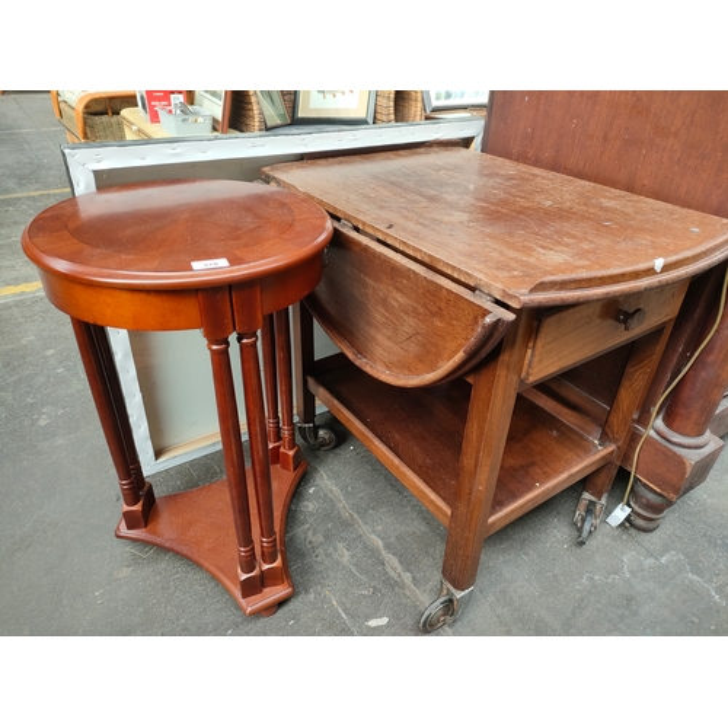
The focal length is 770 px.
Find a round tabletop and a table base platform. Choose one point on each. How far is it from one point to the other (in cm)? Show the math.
Round tabletop: pixel (178, 235), depth ≈ 110.2 cm
Table base platform: pixel (217, 535), depth ≈ 144.9 cm
Offset across the image ≈ 50.8 cm
Depth offset = 144.9 − 110.2 = 34.7 cm
Distance = √(offset across the image² + depth offset²) = √(50.8² + 34.7²) = 61.5 cm
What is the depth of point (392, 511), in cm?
158.1
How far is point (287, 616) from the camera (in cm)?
136.7
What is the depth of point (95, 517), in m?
1.537
